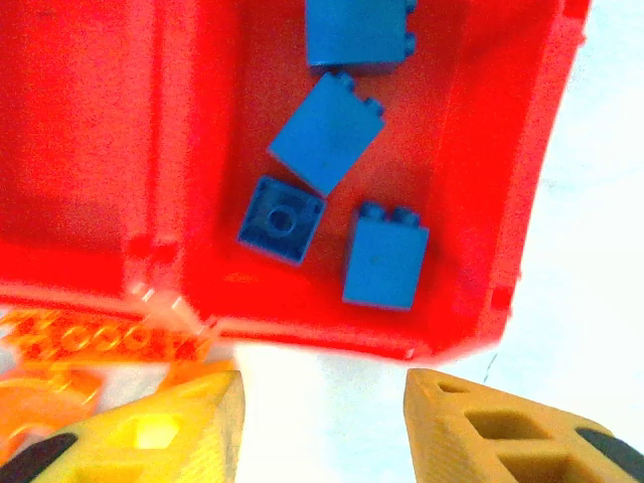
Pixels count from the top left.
If the items were listed from top to bottom as they appear in the image, would the blue lego at 334,126 come after the blue brick at 387,249?
1) yes
2) no

2

Turn the image upside down: which of the blue lego at 334,126 or the blue brick at 387,249 would now appear lower?
1) the blue lego
2) the blue brick

1

